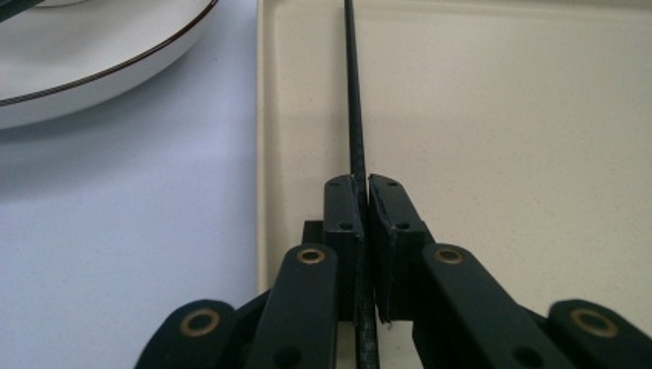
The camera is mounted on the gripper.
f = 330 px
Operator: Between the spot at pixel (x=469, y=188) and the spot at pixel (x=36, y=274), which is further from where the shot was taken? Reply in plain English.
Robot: It would be the spot at pixel (x=469, y=188).
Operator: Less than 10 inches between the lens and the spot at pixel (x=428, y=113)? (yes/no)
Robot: Yes.
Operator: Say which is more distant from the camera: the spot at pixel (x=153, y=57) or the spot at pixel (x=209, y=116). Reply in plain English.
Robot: the spot at pixel (x=209, y=116)
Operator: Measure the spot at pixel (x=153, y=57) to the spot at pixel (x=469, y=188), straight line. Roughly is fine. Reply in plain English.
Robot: About 5 inches apart.
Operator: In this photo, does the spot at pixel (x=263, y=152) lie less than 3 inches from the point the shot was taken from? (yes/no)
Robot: No.
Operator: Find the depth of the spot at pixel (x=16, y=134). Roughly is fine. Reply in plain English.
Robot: Looks like 5 inches.
